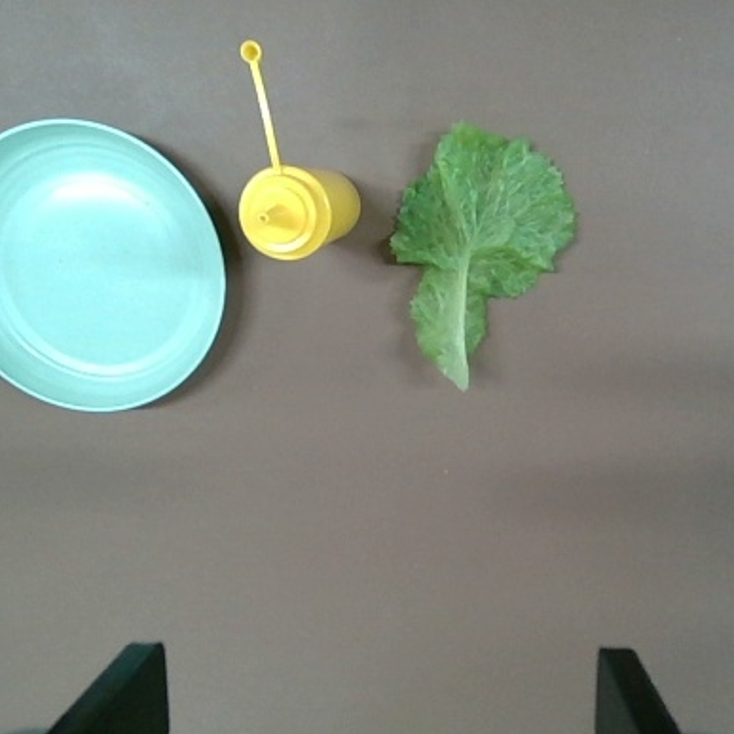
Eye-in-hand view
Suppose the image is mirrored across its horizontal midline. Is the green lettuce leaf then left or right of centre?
right
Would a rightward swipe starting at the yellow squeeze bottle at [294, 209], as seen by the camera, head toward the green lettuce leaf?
yes
